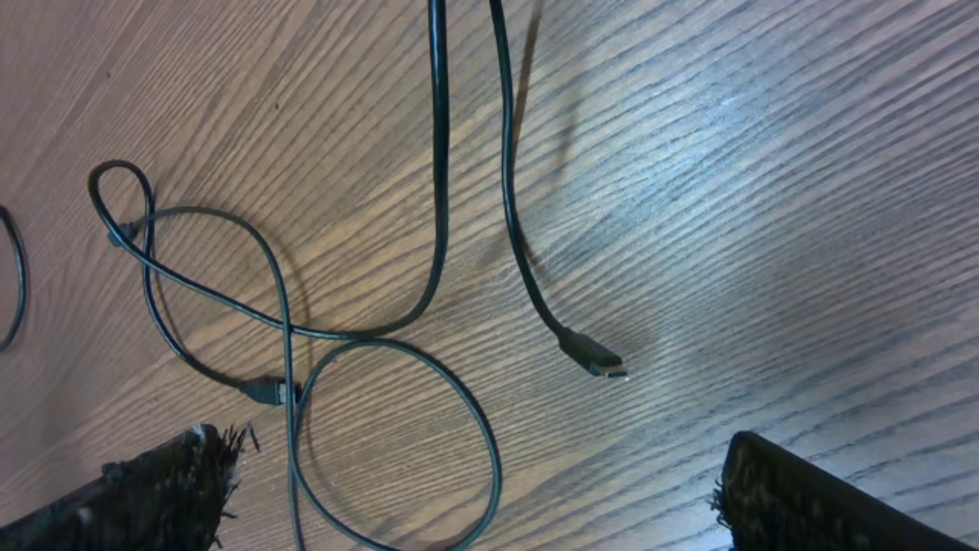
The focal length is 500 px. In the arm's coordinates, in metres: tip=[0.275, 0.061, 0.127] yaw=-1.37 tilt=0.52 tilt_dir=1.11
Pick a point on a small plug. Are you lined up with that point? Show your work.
Small plug: at (597, 358)
Where the gripper would land: (614, 322)
Gap right in the image ≈ -0.007 m
Gap up in the image ≈ -0.017 m
Image right, in the arm's axes = (cos(yaw), sin(yaw)) = (cos(-1.37), sin(-1.37)) = (0.199, -0.980)
Image up, in the arm's axes = (-sin(yaw), cos(yaw)) = (0.980, 0.199)
Move = gap right × image right + gap up × image up = -0.007 × (0.199, -0.980) + (-0.017) × (0.980, 0.199) = (-0.018, 0.003) m
New position = tip + move = (0.275, 0.061) + (-0.018, 0.003) = (0.257, 0.064) m
Distance to move = √((-0.018)² + 0.003²) = 0.018 m
Lined up (within 0.02 m)? 0.018 < 0.02, so yes
